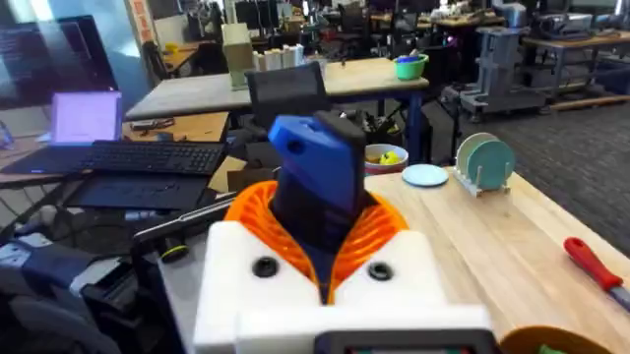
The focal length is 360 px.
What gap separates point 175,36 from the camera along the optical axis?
5669mm

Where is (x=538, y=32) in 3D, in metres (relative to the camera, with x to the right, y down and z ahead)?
(2.345, -1.485, 3.836)

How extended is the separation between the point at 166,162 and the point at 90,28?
1015 millimetres

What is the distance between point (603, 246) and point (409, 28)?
449.2cm

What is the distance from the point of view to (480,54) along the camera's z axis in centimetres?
392.2

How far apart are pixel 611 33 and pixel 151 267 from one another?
5.07 meters

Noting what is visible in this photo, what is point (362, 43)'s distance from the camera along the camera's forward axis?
16.492 feet

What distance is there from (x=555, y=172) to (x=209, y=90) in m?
2.64

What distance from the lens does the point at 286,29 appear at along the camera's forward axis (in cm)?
496.7

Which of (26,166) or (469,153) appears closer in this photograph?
(469,153)

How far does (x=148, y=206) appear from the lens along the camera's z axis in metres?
0.93

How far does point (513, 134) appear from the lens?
3434mm

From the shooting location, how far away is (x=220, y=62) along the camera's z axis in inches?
201.12

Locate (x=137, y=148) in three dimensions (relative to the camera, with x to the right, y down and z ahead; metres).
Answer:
(-0.563, -0.070, 1.114)

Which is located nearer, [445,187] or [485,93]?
[445,187]

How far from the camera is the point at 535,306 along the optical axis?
545 millimetres

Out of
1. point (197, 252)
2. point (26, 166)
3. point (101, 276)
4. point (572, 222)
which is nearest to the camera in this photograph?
point (197, 252)

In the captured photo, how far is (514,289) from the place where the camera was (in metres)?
0.58

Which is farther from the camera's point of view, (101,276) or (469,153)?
(469,153)

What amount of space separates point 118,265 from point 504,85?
4.11m

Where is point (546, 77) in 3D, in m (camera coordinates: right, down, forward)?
(2.599, -1.082, 4.104)

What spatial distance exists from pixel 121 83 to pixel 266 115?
1544 mm

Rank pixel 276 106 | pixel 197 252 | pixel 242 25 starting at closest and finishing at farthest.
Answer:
pixel 197 252 < pixel 276 106 < pixel 242 25
